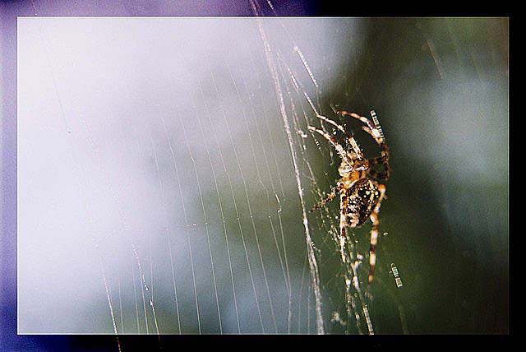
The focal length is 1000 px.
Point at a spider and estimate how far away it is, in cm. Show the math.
Pixel: (357, 182)
Edge pixels: (354, 113), (369, 283)
Size in pixels = sqrt((369 - 354)**2 + (283 - 113)**2) = 171 px
True size ~ 3.2 cm
Distance from the camera = focal length * true size / size in pixels = 1000 * 3.2 / 171 = 18.7 cm
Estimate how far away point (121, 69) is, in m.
0.202
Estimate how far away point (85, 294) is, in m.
0.194
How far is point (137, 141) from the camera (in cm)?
20.2
